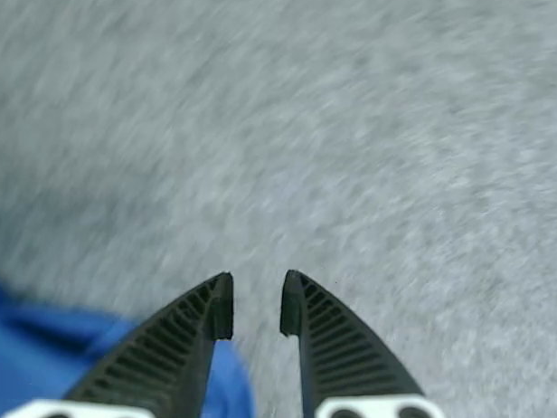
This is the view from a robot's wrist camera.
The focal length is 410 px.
[request] Where along the depth axis is the point at column 70, row 281, counting from the camera? Answer in inches.
[reply] 8.7
[request] From where this photo was taken, how far away is the point at column 91, row 212? Answer in inches.
[reply] 8.7
[request] Determine whether the point at column 198, row 337 is located at a distance greater than 8.4 inches from the camera. (yes/no)
[reply] No.
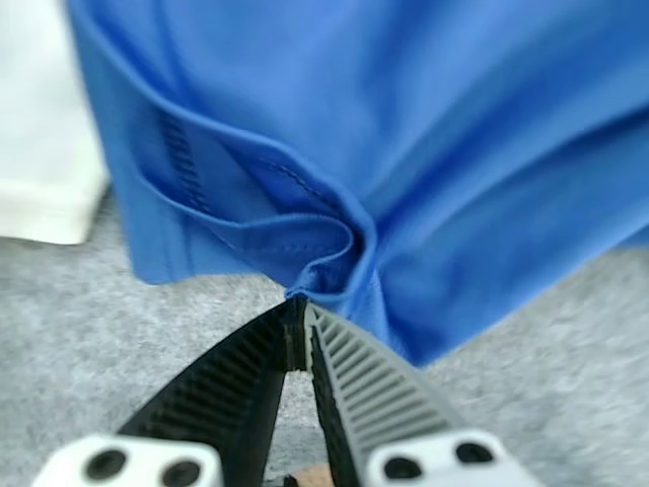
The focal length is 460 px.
[request] Where along the depth axis is the blue shirt at column 406, row 153, counting from the camera? Answer in inches.
[reply] 5.1
[request] From where this photo was taken, how far away is the point at column 37, row 264? Answer in inches.
[reply] 5.8
[request] Determine whether the point at column 249, row 130 is located at a distance greater than 9.4 inches from the camera. (yes/no)
[reply] No.
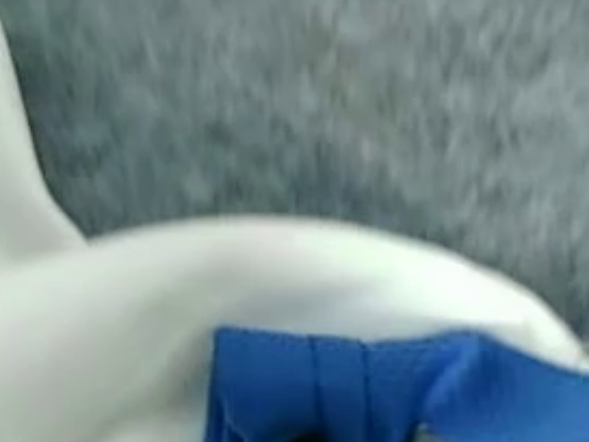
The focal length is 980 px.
[request] Where along the depth axis is the point at column 505, row 118, counting from the camera? Answer in inches.
[reply] 5.1
[request] From where this photo was taken, how far away is the point at column 276, row 328? Answer in inches.
[reply] 4.9
[request] Determine whether the point at column 232, row 163 is located at a distance greater than 3 inches from the camera. (yes/no)
[reply] Yes.
